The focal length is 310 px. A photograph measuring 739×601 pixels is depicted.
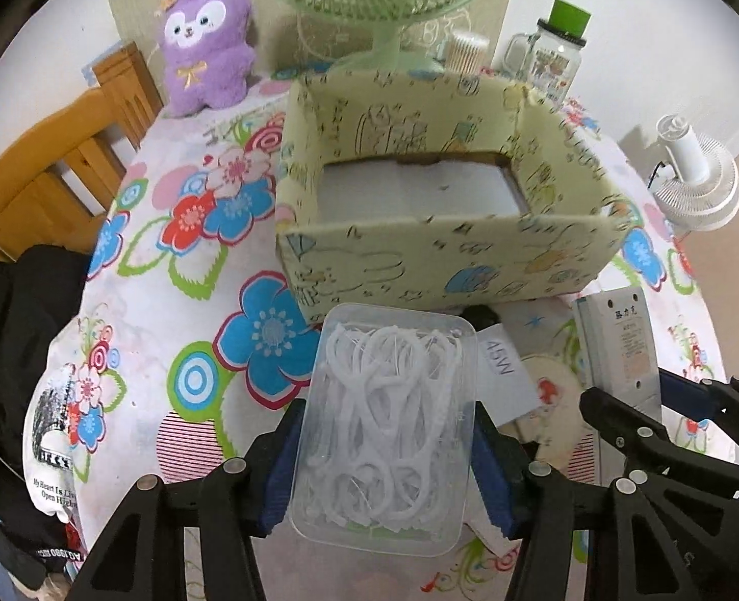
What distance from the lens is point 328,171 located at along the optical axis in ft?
0.811

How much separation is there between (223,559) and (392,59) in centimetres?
45.2

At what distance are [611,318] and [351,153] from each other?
0.221m

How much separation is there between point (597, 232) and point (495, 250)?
0.061m

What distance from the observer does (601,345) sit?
115 mm

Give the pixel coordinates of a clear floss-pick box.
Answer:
(386, 427)

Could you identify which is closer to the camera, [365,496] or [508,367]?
[365,496]

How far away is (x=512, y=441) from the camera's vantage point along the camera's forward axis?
82 mm

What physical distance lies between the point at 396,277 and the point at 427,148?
0.508 feet

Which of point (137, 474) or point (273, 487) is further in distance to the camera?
point (137, 474)

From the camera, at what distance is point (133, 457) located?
0.159 m

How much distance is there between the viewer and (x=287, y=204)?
0.126m

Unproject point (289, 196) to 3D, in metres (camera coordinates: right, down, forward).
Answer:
(-0.035, -0.046, 0.129)

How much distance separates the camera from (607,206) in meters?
0.145

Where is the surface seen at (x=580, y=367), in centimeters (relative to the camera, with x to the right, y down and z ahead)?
(15.7, 4.7, 19.2)

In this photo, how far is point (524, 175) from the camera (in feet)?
0.749

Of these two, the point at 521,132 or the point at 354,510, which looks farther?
the point at 521,132

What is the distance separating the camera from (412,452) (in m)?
0.093
